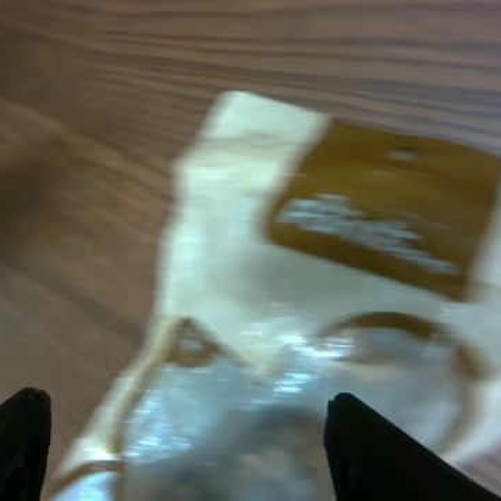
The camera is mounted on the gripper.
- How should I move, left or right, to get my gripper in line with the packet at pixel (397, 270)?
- Right.
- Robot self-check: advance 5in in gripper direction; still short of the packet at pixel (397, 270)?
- No.
